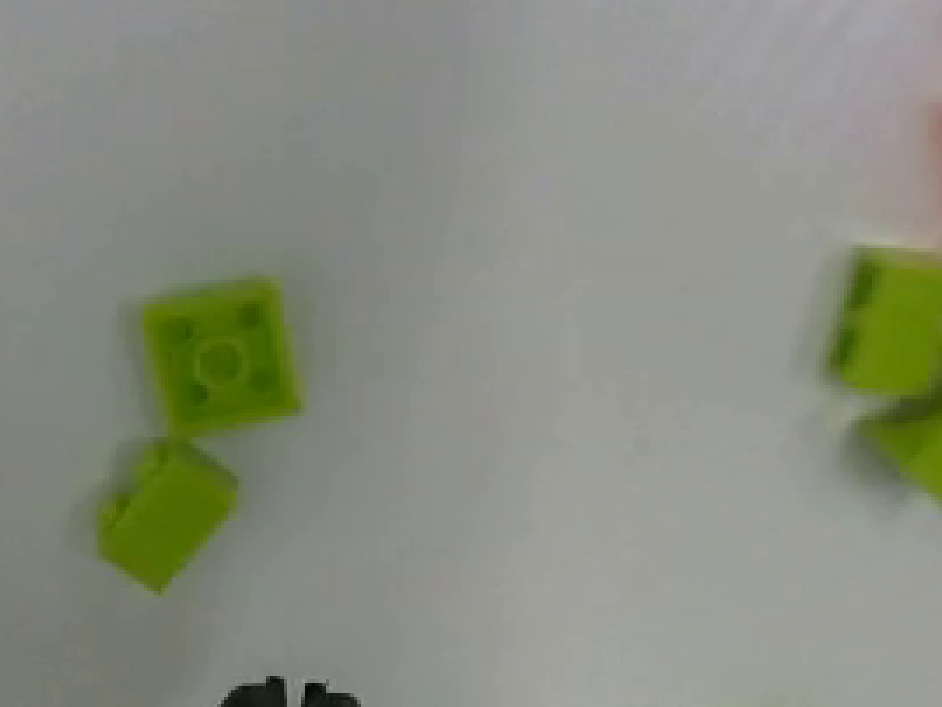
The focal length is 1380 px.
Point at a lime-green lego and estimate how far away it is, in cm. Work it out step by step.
Position in the image: (180, 495)
Opposite edges: (121, 570), (205, 458)
Size in pixels = sqrt((205 - 121)**2 + (570 - 458)**2) = 140 px
Real size ~ 1.7 cm
Distance = focal length * real size / size in pixels = 1380 * 1.7 / 140 = 16.8 cm
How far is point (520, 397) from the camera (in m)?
0.164
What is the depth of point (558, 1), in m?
0.144
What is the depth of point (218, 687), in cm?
17.9
